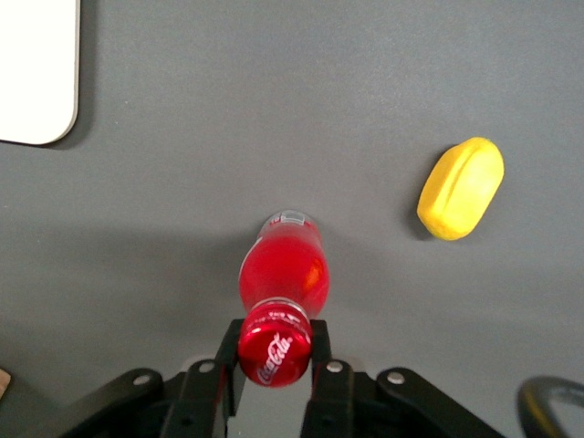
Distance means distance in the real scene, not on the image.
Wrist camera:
- est. distance pixel column 465, row 257 to pixel column 141, row 214: 28.9 cm.
- lens-to-cap distance: 12.6 cm.
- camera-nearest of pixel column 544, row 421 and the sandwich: No sandwich visible.
- pixel column 511, row 57 ↔ pixel column 329, row 368 distance: 29.8 cm.
- bottle position in the image: column 283, row 268
